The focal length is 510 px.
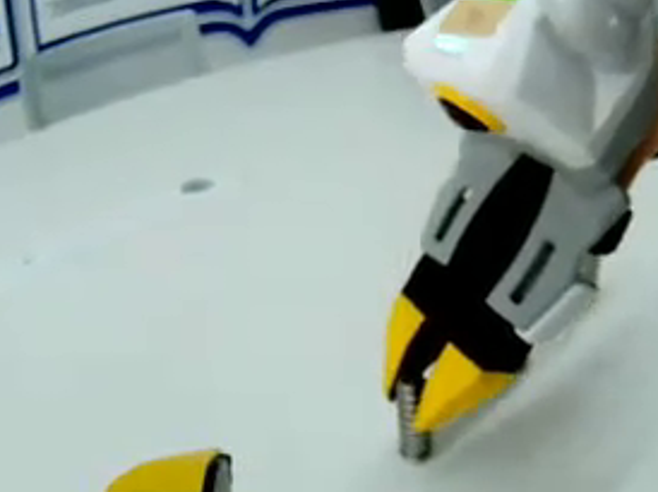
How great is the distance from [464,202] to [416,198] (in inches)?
10.30

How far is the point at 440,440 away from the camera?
248 millimetres

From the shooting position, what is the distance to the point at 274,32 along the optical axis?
7.631ft

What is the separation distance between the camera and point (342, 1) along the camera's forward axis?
242.2 centimetres

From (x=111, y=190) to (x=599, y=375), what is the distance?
0.552 meters

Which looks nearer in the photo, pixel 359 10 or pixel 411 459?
pixel 411 459

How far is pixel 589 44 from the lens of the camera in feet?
0.387

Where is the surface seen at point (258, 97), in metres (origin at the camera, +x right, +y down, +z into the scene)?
(-0.131, -0.251, 0.852)

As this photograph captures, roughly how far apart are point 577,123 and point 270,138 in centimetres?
56.2

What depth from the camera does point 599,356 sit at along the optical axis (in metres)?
0.272

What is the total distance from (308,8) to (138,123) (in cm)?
181.7

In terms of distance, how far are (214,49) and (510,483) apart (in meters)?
2.304

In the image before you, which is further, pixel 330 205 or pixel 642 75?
pixel 330 205

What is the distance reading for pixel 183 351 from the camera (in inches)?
13.17

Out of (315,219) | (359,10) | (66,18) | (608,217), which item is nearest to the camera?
(608,217)

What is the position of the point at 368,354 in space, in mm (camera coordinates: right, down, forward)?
(23, 67, 311)

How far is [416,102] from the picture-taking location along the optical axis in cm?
73.5

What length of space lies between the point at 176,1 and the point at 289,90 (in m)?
1.492

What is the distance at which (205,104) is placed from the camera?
0.864m

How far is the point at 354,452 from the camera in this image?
0.251 m

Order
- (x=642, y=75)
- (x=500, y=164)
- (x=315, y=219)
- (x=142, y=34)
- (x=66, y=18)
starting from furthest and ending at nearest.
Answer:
(x=66, y=18), (x=142, y=34), (x=315, y=219), (x=500, y=164), (x=642, y=75)

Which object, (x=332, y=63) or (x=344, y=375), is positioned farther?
(x=332, y=63)

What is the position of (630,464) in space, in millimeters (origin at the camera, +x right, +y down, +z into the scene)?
(144, 115, 207)
